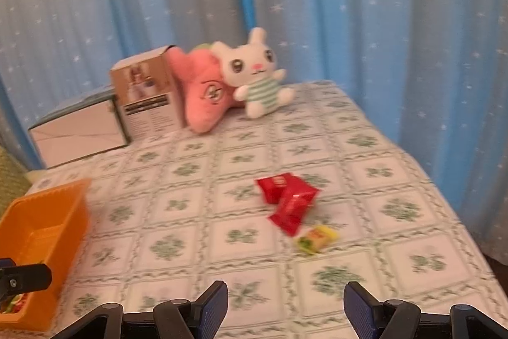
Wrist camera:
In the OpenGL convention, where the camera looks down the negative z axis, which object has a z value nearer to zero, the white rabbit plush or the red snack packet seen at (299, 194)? the red snack packet
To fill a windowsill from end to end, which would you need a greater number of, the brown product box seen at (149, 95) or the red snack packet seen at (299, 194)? the red snack packet
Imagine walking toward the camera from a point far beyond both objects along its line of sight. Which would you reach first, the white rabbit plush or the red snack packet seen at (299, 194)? the white rabbit plush
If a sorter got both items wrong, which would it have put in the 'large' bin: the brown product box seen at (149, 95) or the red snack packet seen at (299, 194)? the red snack packet
